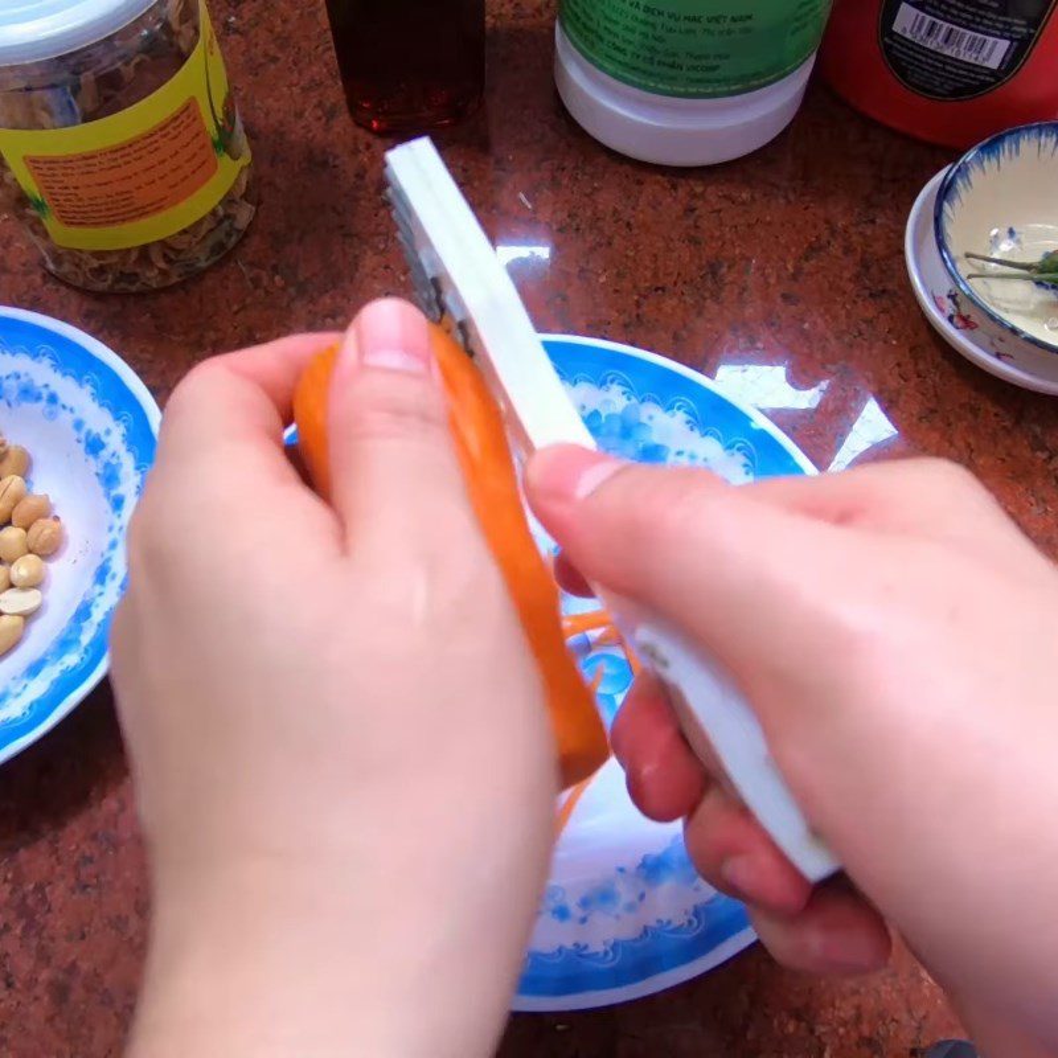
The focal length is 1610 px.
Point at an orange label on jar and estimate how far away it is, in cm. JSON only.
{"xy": [130, 173], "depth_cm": 48.5}
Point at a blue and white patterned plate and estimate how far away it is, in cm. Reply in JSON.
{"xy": [605, 844], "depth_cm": 46.1}
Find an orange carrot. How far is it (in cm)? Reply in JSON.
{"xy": [496, 529], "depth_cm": 38.1}
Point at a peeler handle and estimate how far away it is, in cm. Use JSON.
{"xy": [725, 735], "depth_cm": 36.4}
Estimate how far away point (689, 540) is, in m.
0.364
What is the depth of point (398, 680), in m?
0.338
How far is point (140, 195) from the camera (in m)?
0.496
